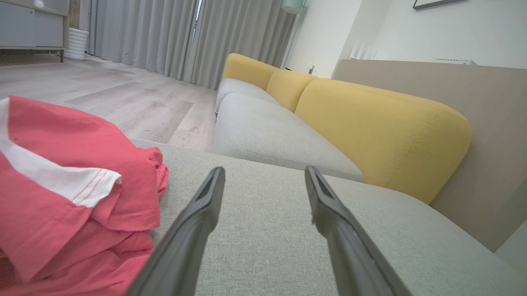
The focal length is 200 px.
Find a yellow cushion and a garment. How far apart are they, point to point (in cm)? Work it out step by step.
Yellow cushion: at (401, 134), depth ≈ 74.1 cm
Garment: at (83, 182), depth ≈ 14.1 cm
Difference across the image ≈ 65.3 cm
Depth difference = 74.1 - 14.1 = 60.0 cm
Straight-line distance = √(difference across the image² + depth difference²) = √(65.3² + 60.0²) = 88.7 cm
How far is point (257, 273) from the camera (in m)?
0.207
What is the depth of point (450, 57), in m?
1.160
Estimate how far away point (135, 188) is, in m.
0.166
